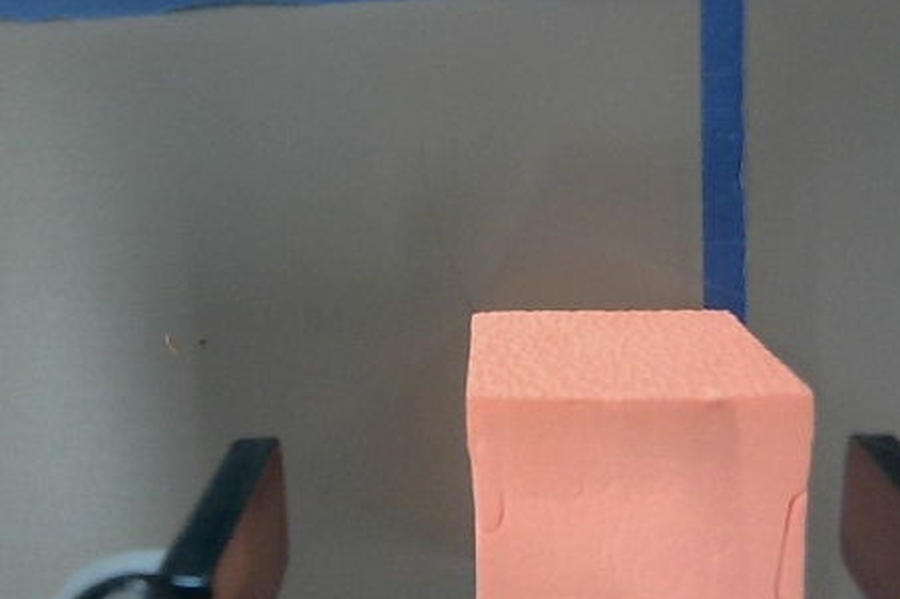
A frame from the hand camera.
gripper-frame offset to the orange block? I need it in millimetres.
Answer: 13 mm right, 4 mm up, 0 mm back
